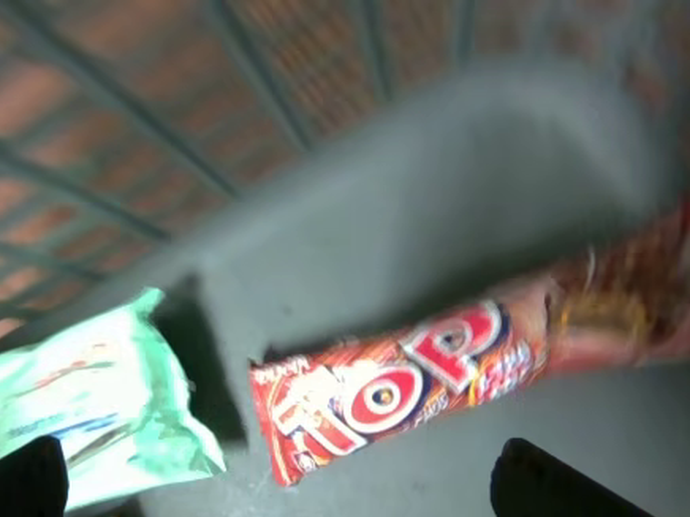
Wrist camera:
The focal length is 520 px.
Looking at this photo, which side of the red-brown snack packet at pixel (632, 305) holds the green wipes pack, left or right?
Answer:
Left
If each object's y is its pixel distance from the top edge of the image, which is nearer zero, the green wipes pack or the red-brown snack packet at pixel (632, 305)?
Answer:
The red-brown snack packet
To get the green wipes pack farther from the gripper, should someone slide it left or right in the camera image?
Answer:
Left
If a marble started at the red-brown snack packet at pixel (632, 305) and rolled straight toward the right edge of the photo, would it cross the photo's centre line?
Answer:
No
